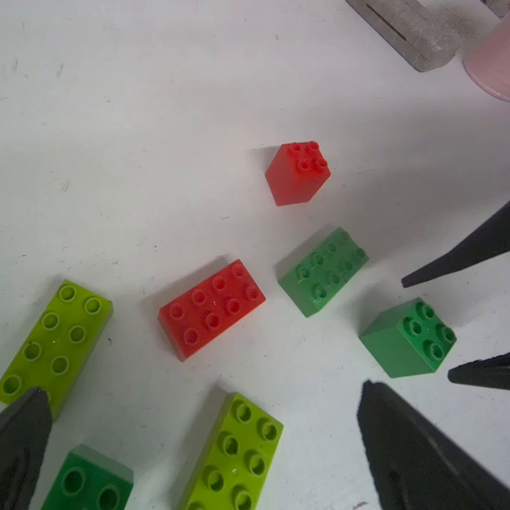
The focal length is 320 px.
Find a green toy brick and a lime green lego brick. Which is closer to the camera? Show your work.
Green toy brick: pixel (408, 340), depth ≈ 19.5 cm
Lime green lego brick: pixel (234, 463), depth ≈ 16.5 cm
Depths: 16.5 < 19.5
Closer to the camera: lime green lego brick
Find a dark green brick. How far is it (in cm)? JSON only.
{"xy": [94, 483], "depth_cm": 13.7}
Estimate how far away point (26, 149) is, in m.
0.25
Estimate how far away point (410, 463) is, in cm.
7.4
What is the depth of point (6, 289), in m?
0.20
